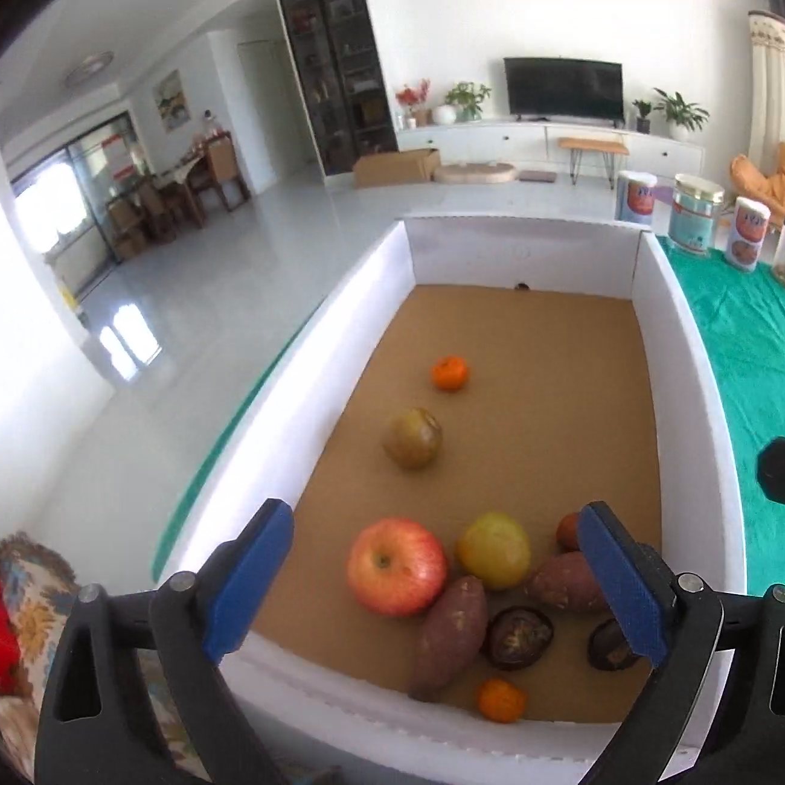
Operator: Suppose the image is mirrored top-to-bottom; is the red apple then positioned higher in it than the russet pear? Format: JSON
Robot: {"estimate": "yes"}
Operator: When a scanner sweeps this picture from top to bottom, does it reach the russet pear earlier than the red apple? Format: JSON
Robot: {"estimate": "yes"}
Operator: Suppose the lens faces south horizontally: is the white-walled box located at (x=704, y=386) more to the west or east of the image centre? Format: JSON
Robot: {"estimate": "west"}
